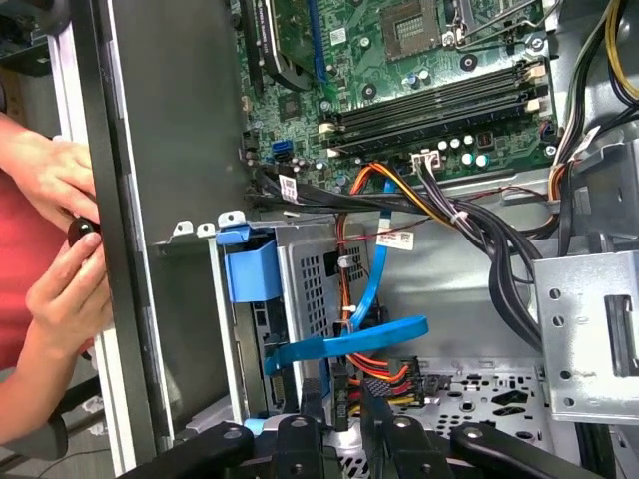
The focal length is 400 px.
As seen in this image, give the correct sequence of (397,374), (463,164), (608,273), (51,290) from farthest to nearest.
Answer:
(51,290) > (463,164) > (397,374) > (608,273)

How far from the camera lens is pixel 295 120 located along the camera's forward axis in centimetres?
34.6

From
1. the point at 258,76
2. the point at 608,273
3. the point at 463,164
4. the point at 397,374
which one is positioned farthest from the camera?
the point at 258,76

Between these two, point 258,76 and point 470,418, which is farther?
point 258,76

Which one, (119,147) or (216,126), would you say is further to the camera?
(216,126)

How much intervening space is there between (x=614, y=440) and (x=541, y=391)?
6.1 cm

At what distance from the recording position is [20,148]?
1.511ft

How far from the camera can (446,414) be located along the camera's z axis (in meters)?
0.25

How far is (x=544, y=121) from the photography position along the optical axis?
0.27m

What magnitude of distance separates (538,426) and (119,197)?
267 millimetres

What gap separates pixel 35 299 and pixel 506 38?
493mm

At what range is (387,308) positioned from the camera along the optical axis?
1.116ft

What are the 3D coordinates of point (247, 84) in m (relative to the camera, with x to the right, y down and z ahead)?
(-0.064, -0.147, 0.364)

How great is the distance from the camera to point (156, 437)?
0.22 meters

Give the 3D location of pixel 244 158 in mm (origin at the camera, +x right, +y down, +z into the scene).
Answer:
(-65, -77, 356)

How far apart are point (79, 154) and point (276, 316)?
0.36 meters

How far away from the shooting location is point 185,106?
0.942 ft

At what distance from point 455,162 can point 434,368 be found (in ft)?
0.54

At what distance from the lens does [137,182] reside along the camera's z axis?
0.23 meters

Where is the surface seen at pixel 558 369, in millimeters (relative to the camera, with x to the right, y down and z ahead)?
(89, 47, 145)

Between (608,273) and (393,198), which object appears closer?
(608,273)

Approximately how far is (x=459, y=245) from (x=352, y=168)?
10.6cm

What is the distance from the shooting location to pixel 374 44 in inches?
12.28
